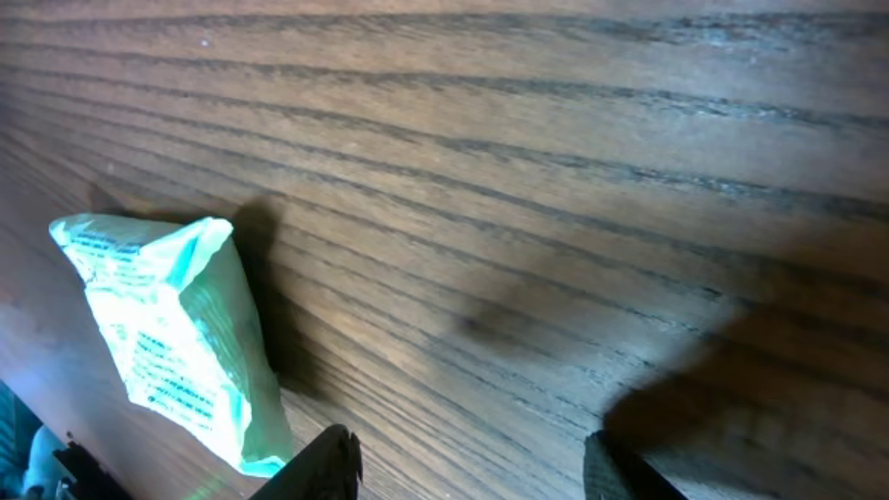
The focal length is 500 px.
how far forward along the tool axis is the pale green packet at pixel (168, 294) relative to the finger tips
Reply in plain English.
Roughly 0.038 metres.
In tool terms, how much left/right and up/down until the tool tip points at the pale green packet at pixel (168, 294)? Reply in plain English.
0.080 metres left and 0.014 metres up should do it.
